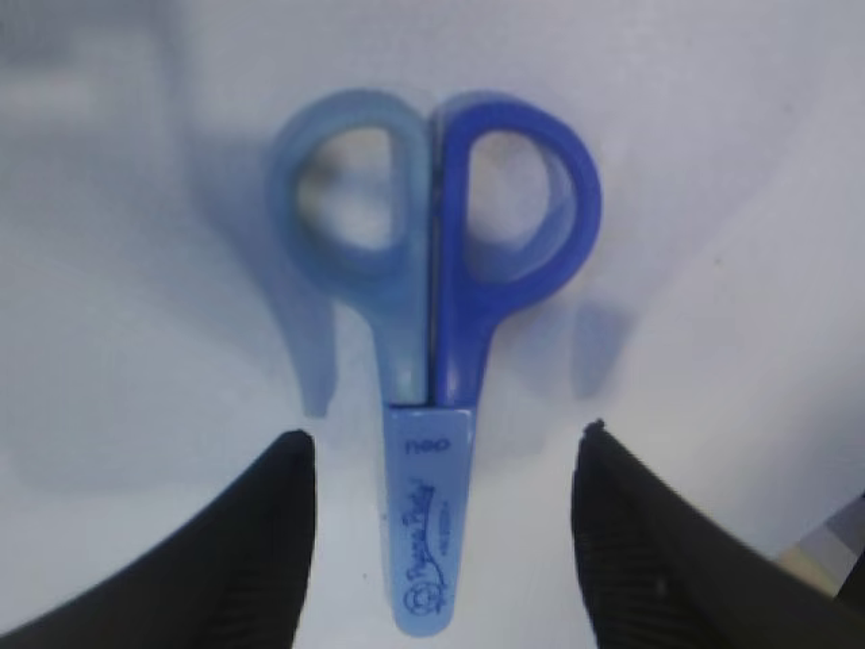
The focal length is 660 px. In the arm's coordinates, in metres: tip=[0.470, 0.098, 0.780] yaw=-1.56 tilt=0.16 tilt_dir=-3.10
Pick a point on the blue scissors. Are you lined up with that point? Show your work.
Blue scissors: at (435, 338)
Where the gripper would land: (445, 456)
Offset right in the image ≈ -0.003 m
Offset up in the image ≈ 0.024 m
Image right, in the arm's axes = (cos(yaw), sin(yaw)) = (cos(-1.56), sin(-1.56)) = (0.011, -1.000)
Image up, in the arm's axes = (-sin(yaw), cos(yaw)) = (1.000, 0.011)
Move = offset right × image right + offset up × image up = -0.003 × (0.011, -1.000) + 0.024 × (1.000, 0.011) = (0.024, 0.003) m
New position = tip + move = (0.470, 0.098) + (0.024, 0.003) = (0.494, 0.101) m
Length of the move = √(0.024² + 0.003²) = 0.024 m
Lined up (within 0.02 m)? 0.024 ≥ 0.02, so no
